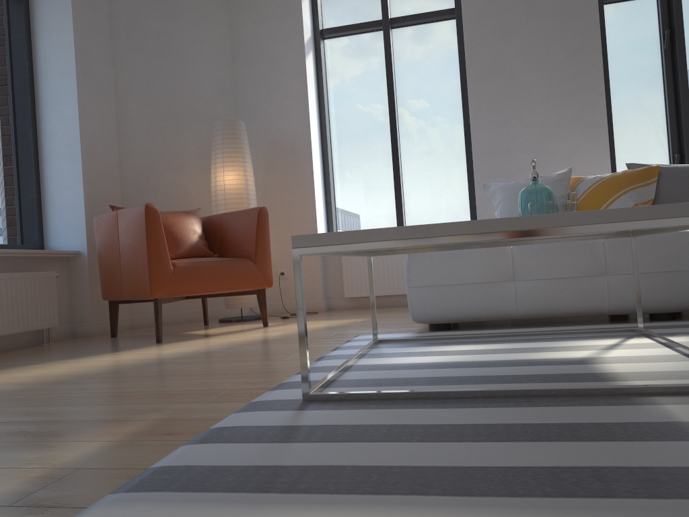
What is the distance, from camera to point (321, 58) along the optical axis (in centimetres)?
531

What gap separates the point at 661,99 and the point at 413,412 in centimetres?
452

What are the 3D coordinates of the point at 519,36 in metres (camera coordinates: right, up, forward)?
(1.35, 1.71, 4.61)

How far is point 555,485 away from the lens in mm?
869

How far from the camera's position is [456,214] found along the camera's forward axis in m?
5.17

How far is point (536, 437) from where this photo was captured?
111 centimetres

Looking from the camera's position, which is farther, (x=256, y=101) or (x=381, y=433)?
(x=256, y=101)

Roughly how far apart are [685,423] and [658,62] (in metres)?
4.55

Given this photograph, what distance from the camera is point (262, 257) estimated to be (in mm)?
3872

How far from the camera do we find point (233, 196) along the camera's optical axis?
178 inches

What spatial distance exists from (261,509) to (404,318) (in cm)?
301

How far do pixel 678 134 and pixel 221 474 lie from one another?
16.1ft

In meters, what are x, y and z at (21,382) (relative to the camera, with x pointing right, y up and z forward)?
(-1.25, -0.48, 2.30)

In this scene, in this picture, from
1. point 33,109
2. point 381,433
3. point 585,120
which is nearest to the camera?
point 381,433

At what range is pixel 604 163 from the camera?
14.7 ft

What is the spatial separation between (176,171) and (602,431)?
426 cm

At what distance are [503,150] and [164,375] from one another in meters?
3.34

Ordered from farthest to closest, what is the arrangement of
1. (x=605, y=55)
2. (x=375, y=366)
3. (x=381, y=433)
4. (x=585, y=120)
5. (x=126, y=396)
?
(x=605, y=55)
(x=585, y=120)
(x=375, y=366)
(x=126, y=396)
(x=381, y=433)

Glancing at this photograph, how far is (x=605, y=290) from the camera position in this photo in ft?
9.04

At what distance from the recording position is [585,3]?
451cm

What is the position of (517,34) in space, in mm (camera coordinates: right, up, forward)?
(1339, 1729, 4613)

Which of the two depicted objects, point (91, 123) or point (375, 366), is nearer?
point (375, 366)

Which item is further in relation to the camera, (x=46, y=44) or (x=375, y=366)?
(x=46, y=44)
